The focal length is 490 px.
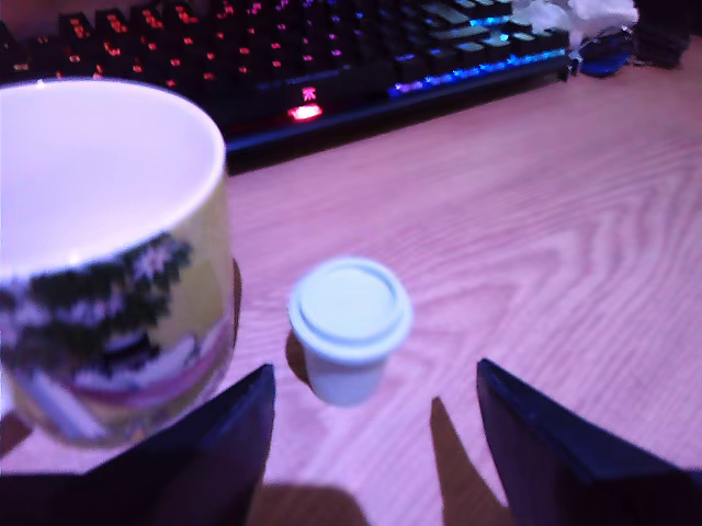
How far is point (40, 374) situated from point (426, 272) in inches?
5.74

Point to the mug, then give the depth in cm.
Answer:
(111, 264), 9.9 cm

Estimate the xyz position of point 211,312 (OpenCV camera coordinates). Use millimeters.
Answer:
(-40, 13, 138)

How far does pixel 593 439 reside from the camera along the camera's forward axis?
8.5cm

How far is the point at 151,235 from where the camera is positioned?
0.10m

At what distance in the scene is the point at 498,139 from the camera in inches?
11.97

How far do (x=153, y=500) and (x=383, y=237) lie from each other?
172 millimetres

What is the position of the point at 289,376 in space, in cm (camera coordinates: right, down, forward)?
(-2.3, 3.8, 17.2)

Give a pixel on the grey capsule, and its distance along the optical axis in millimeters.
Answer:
(349,324), 139 millimeters

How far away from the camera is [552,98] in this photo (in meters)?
0.35

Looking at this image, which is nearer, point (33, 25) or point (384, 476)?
point (384, 476)

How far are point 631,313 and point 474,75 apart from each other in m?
0.18

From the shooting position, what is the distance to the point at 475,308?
201 mm

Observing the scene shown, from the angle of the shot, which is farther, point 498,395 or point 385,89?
point 385,89

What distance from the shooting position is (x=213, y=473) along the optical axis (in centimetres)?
8.9

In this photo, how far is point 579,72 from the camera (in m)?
0.39

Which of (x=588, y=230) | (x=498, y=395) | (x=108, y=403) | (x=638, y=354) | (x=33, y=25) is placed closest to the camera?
(x=498, y=395)

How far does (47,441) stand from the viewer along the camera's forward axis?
0.491 ft

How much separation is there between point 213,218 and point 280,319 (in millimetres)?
76
